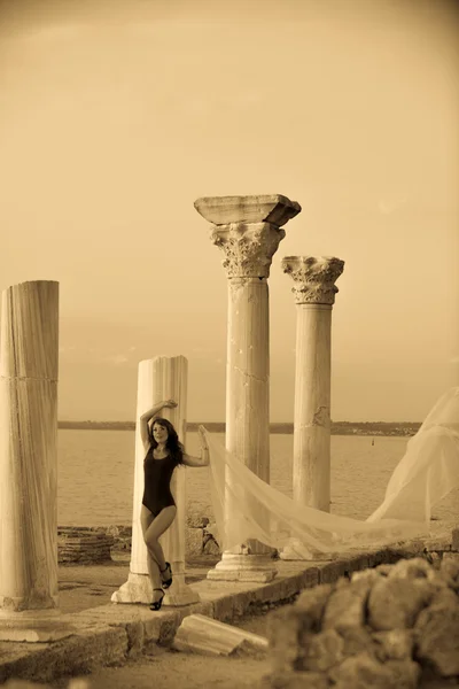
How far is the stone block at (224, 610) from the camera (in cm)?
1480.5
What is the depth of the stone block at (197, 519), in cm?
2379.7
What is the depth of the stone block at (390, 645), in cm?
1075.8
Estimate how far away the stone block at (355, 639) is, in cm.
1089.1
